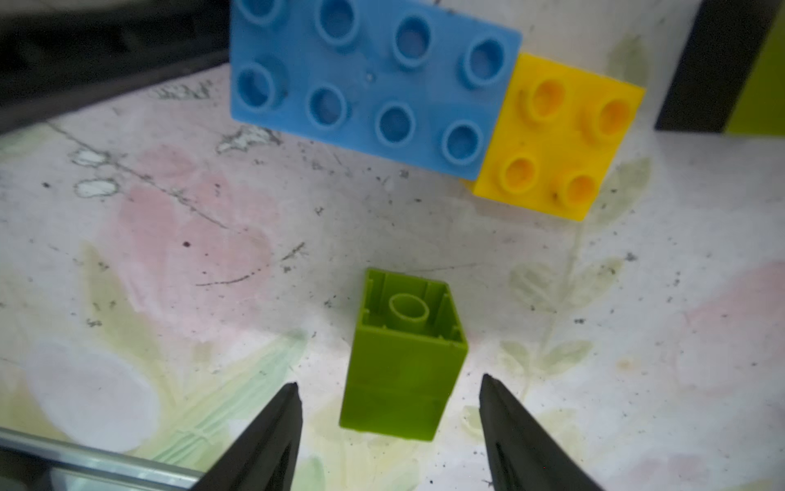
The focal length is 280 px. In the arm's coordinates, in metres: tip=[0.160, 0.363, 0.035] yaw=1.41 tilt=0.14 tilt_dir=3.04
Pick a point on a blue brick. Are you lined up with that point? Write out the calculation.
Blue brick: at (380, 77)
Going straight down, the gripper lands at: (390, 399)
Error right in the picture: about -0.003 m
Error up in the picture: about 0.091 m
Picture right, in the arm's axes = (cos(yaw), sin(yaw)) = (cos(1.41), sin(1.41)) = (0.160, 0.987)
Picture up, in the arm's axes = (-sin(yaw), cos(yaw)) = (-0.987, 0.160)
Move = error right * picture right + error up * picture up = -0.003 * (0.160, 0.987) + 0.091 * (-0.987, 0.160) = (-0.090, 0.012) m
Target = tip + move = (0.160, 0.363) + (-0.090, 0.012) = (0.070, 0.375) m
Length of the move = sqrt((-0.090)^2 + 0.012^2) = 0.091 m
Lined up (within 0.02 m)? 0.091 >= 0.02, so no
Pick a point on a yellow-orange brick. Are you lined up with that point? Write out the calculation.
Yellow-orange brick: at (568, 109)
Going straight down, the gripper lands at: (390, 399)
Error right in the picture: about 0.042 m
Error up in the picture: about 0.085 m
Picture right, in the arm's axes = (cos(yaw), sin(yaw)) = (cos(1.41), sin(1.41)) = (0.160, 0.987)
Picture up, in the arm's axes = (-sin(yaw), cos(yaw)) = (-0.987, 0.160)
Move = error right * picture right + error up * picture up = 0.042 * (0.160, 0.987) + 0.085 * (-0.987, 0.160) = (-0.077, 0.055) m
Target = tip + move = (0.160, 0.363) + (-0.077, 0.055) = (0.083, 0.418) m
Length of the move = sqrt((-0.077)^2 + 0.055^2) = 0.095 m
Lined up (within 0.02 m)? 0.095 >= 0.02, so no
